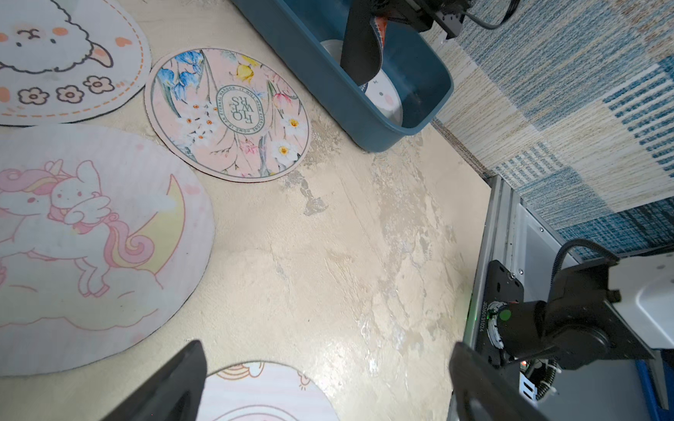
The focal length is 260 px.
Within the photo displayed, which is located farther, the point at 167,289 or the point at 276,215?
the point at 276,215

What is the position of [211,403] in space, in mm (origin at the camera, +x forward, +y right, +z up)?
(188, -91, -133)

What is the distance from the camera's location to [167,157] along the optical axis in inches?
9.32

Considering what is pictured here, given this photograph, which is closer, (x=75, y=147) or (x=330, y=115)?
(x=75, y=147)

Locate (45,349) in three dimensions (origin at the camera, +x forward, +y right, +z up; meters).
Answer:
(0.159, -0.182, -0.082)

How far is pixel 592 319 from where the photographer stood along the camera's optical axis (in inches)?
9.74

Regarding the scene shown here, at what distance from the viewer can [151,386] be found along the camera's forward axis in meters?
0.072

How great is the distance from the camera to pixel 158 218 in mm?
214

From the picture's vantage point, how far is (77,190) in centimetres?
19.5

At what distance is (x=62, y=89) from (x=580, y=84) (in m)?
0.629

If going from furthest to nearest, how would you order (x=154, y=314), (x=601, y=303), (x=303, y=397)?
(x=601, y=303) > (x=303, y=397) > (x=154, y=314)

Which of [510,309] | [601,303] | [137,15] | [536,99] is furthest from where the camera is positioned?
[536,99]

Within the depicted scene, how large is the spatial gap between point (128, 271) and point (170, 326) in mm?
50

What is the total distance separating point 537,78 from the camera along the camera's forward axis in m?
0.408

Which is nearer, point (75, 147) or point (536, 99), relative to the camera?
point (75, 147)

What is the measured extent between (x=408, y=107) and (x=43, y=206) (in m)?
0.469

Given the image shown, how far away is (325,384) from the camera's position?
0.230 m

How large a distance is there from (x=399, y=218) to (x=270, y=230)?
0.179 meters

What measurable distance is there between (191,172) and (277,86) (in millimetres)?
161

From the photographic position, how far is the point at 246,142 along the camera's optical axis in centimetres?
28.3

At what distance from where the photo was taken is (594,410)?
393 mm

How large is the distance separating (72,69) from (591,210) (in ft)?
2.536

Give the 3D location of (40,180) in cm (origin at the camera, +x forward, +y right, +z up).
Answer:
(18.7, -21.9, 2.1)
